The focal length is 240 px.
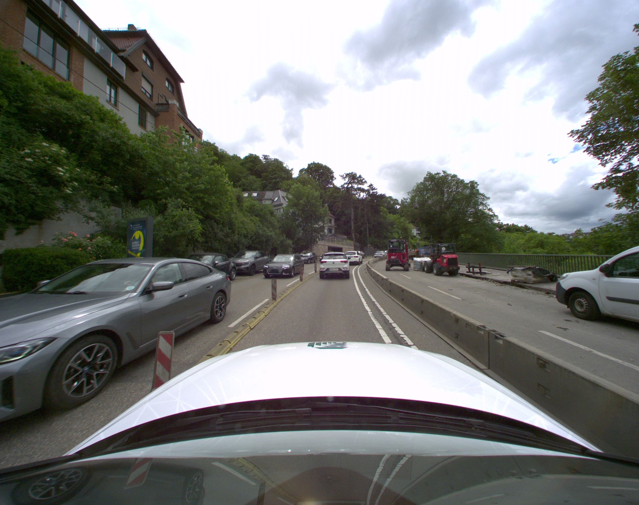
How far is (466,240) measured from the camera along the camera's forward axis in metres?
34.6

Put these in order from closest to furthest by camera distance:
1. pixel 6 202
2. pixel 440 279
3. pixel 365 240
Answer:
1. pixel 6 202
2. pixel 440 279
3. pixel 365 240

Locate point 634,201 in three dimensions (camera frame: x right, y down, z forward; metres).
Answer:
(13.42, -2.11, 10.33)

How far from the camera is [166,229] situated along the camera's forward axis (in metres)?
11.6

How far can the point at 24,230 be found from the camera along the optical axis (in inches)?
366

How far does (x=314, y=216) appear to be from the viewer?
38.9 meters

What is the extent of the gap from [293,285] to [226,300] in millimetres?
5357

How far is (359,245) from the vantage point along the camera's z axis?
2615 inches

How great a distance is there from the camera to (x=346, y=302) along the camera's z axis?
743 cm

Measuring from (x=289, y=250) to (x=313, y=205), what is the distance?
9.17m

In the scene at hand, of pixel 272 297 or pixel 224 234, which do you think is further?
pixel 224 234

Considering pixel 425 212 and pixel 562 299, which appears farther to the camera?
pixel 425 212

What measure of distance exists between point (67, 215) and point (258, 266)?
31.3 ft

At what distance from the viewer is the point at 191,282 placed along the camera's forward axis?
15.0 feet

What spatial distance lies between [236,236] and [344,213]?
57662 millimetres

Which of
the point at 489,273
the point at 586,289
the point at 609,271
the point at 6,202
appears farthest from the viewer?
the point at 489,273

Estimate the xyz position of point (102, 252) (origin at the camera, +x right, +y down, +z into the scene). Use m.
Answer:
(-8.80, 0.05, 9.49)

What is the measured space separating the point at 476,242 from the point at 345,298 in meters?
33.8

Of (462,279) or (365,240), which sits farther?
(365,240)

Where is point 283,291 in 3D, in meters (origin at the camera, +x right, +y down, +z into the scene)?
(-1.49, 1.48, 8.89)

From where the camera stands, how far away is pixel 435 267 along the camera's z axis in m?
15.3

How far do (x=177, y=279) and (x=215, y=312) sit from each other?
1557 millimetres

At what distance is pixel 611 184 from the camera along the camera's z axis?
29.2 ft
